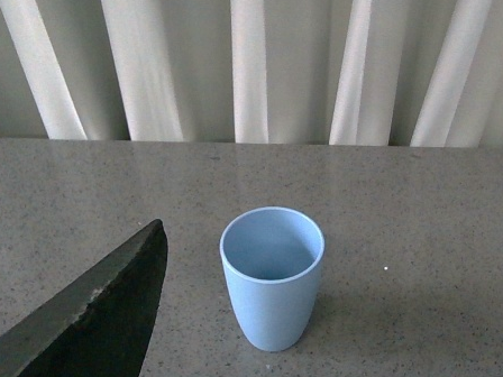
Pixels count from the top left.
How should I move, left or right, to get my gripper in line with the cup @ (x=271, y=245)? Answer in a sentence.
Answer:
To grasp the cup @ (x=271, y=245), the jaws have to slide left.
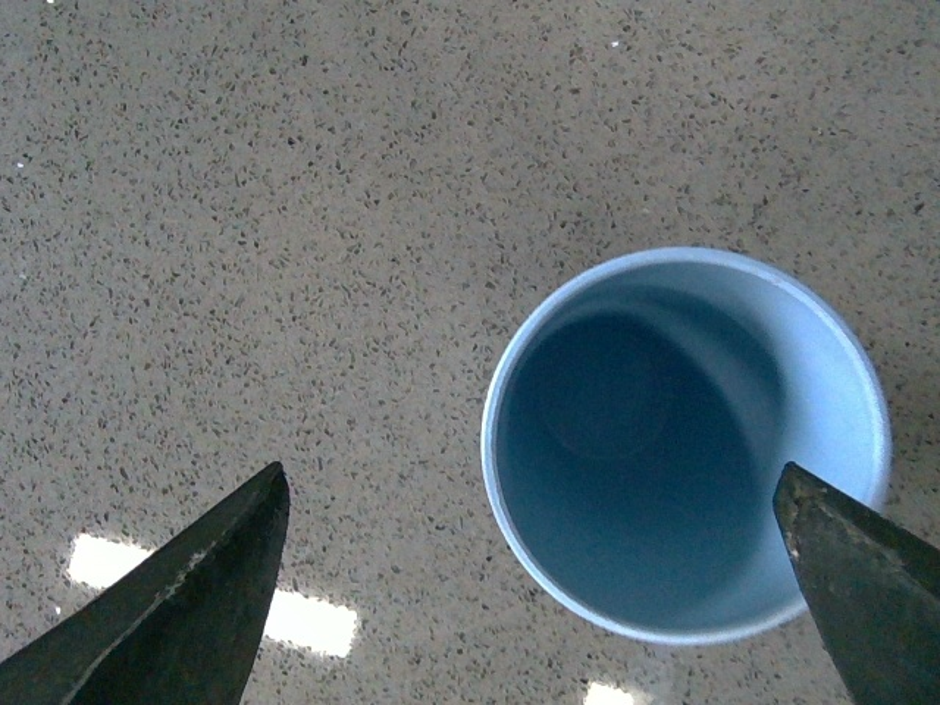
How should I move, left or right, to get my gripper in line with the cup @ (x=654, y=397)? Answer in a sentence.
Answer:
To grasp the cup @ (x=654, y=397), the jaws have to slide right.
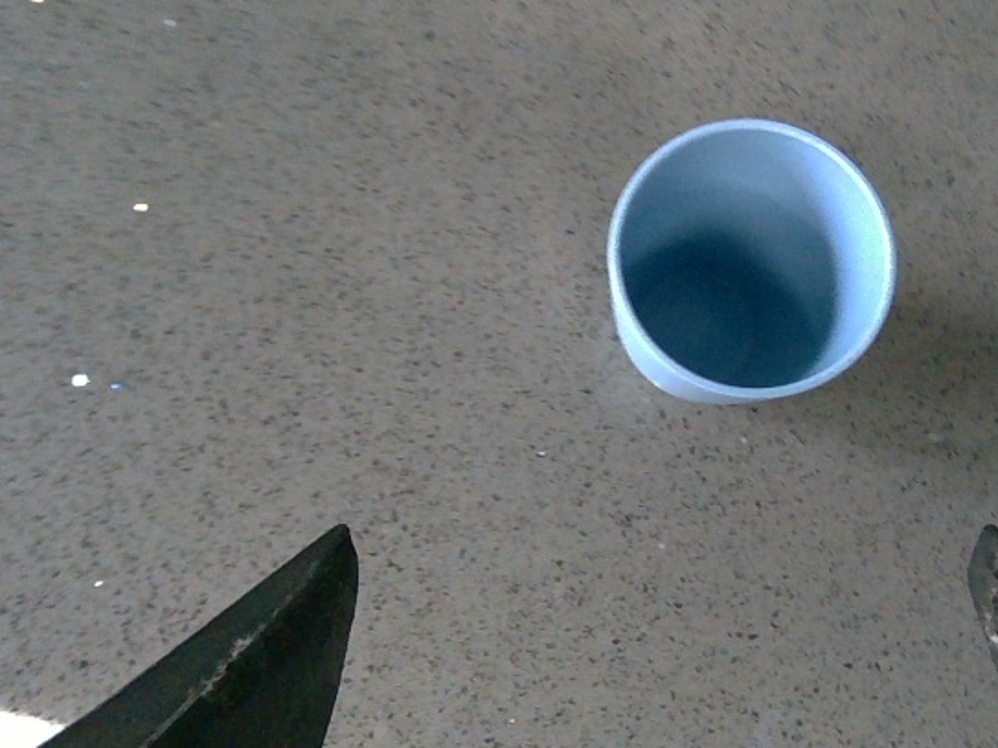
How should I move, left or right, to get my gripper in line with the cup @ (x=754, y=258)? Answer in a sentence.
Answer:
To grasp the cup @ (x=754, y=258), the jaws have to slide right.
